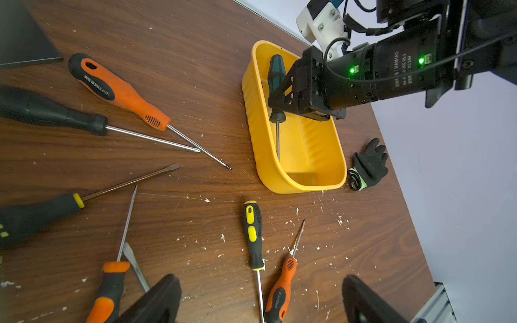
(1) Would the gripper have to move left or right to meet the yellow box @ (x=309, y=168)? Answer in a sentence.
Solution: Horizontally, the yellow box @ (x=309, y=168) is offset from the gripper to the right.
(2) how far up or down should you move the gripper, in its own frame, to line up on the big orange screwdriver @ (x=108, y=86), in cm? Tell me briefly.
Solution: You'd move 7.9cm up.
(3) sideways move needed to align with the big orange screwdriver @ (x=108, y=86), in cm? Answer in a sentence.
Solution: The off-center distance of the big orange screwdriver @ (x=108, y=86) from the gripper centerline is 16.0cm left.
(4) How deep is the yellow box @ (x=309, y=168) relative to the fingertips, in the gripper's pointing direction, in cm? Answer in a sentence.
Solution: The gripper's remaining advance to be level with the yellow box @ (x=309, y=168) is 27.0cm.
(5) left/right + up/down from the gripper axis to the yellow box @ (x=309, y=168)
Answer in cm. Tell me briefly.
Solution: Go 10.3cm right and 6.9cm down.
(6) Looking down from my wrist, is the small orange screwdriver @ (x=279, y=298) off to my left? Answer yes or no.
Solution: no
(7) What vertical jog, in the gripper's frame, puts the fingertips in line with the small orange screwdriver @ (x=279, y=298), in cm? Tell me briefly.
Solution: It's 14.6cm down.
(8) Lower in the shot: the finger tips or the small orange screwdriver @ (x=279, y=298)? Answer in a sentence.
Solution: In the shot, the small orange screwdriver @ (x=279, y=298) appears lower than the finger tips.
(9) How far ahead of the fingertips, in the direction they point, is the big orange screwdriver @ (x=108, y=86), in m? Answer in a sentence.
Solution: Along where the gripper points, the separation between its tips and the big orange screwdriver @ (x=108, y=86) is 0.150m.
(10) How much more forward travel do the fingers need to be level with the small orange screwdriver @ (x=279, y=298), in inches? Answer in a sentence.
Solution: The along-axis distance from the fingertips to the small orange screwdriver @ (x=279, y=298) works out to 3.0in.
